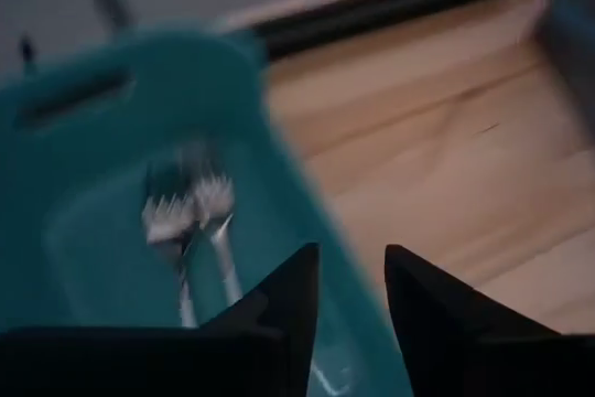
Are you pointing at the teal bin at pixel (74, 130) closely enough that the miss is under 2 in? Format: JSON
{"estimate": false}
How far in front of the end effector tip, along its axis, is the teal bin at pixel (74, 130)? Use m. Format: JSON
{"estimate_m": 0.056}
